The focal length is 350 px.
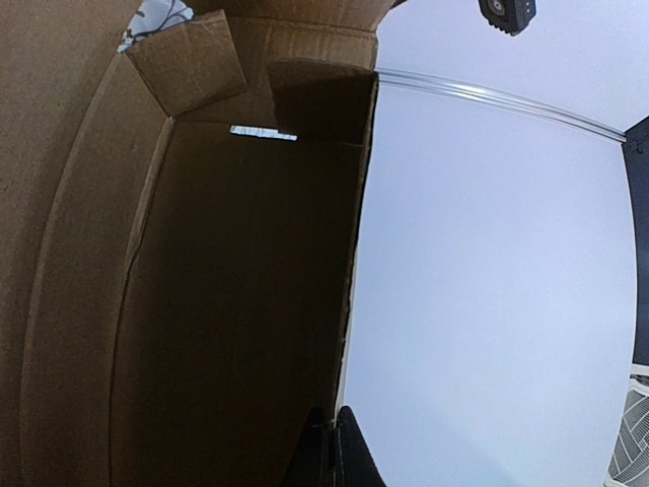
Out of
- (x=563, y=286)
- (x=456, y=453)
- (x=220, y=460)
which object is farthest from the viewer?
(x=563, y=286)

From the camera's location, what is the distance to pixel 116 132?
4.21 inches

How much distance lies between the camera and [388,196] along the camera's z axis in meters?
0.743

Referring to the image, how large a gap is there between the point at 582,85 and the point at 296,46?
2.845 ft

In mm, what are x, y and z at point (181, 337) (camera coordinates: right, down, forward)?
(-57, 38, 124)

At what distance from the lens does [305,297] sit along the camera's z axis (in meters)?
0.125

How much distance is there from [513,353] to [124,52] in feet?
2.726

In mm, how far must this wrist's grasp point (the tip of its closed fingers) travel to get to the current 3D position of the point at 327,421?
10

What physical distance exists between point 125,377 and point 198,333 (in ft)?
0.138

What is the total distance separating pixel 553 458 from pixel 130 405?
3.139ft

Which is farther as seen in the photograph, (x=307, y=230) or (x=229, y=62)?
(x=307, y=230)

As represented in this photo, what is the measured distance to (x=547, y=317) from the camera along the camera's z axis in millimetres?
690

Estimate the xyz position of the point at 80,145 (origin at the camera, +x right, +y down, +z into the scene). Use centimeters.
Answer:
(-8.1, -3.2, 9.1)

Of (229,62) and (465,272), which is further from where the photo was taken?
(465,272)

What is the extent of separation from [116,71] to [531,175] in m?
0.885

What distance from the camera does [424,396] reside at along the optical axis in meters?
0.668

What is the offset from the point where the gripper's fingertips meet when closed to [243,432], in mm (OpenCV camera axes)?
(-33, 22, 25)

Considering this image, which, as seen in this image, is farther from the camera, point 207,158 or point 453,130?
point 453,130

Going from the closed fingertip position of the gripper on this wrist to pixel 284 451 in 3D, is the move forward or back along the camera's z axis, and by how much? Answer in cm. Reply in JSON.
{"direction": "forward", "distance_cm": 2.1}

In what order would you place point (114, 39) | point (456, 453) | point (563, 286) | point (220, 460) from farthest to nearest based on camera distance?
point (563, 286)
point (456, 453)
point (220, 460)
point (114, 39)

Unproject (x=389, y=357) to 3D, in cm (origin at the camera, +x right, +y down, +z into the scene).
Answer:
(13.3, 24.1, 68.4)

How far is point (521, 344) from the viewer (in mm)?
681

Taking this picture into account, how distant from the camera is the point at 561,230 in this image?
724 mm

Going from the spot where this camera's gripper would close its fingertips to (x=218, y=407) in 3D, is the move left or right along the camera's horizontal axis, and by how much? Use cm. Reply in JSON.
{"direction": "left", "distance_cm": 4.3}

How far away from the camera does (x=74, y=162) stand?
90 millimetres

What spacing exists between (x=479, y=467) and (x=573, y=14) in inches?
38.35

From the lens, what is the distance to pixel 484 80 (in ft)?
2.364
